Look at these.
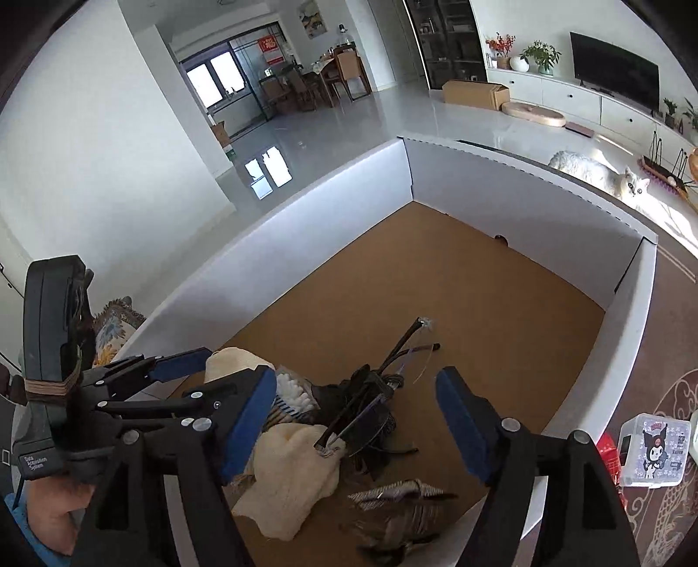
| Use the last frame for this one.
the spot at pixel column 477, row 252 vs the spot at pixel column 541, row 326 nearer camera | The spot at pixel column 541, row 326 |
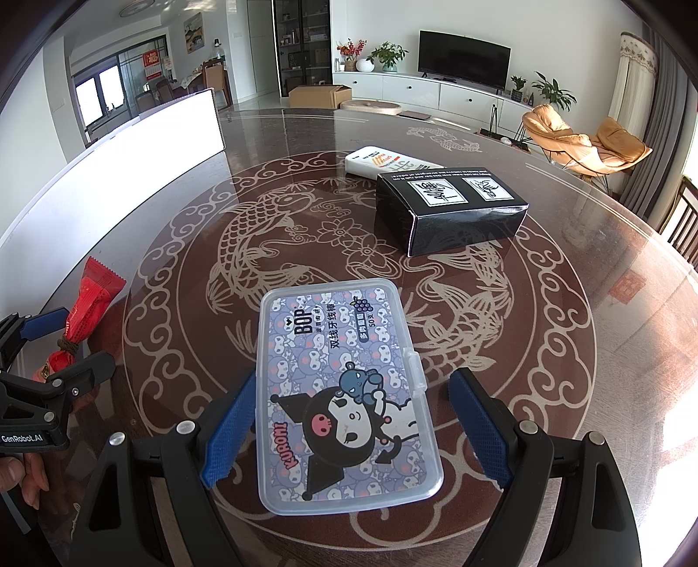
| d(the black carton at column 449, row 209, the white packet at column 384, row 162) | 11.3 cm |
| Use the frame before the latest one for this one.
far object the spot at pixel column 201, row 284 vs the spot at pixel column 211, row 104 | The spot at pixel column 211, row 104 |
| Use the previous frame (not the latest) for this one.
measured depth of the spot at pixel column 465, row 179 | 24.8 cm |
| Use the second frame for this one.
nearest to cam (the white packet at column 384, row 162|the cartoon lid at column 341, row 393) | The cartoon lid |
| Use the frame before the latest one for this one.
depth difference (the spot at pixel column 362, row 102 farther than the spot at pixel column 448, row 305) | 268.0 cm |
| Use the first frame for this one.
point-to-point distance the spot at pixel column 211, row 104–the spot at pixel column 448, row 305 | 548.7 cm |
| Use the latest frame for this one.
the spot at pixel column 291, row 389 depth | 9.0 cm |
